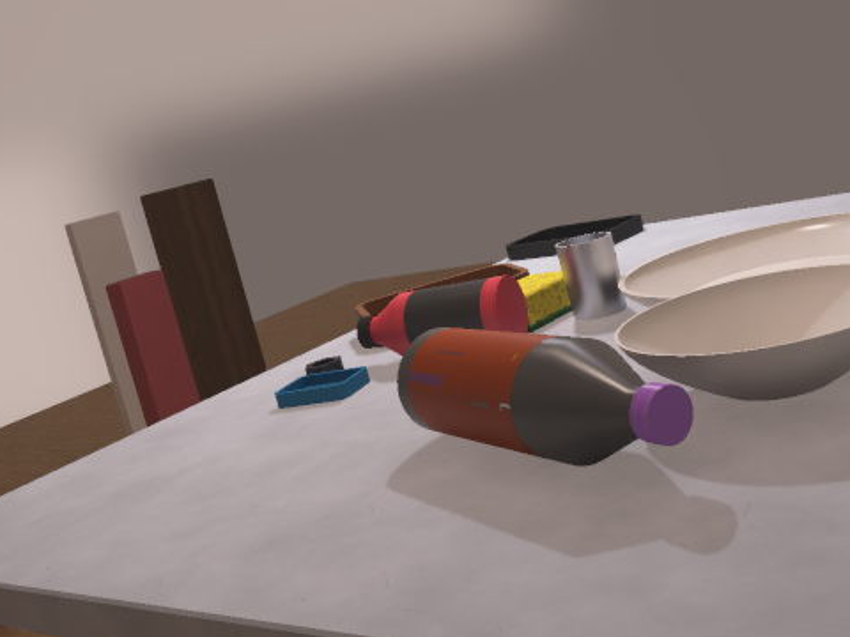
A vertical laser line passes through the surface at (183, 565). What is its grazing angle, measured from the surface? around 90°
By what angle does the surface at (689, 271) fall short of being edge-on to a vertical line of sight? around 61°
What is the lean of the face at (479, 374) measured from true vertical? around 37°
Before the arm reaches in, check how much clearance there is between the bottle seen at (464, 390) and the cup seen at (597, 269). around 22.3 centimeters
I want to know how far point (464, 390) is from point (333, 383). around 32.8 centimeters
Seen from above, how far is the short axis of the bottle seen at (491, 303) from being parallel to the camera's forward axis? around 29°
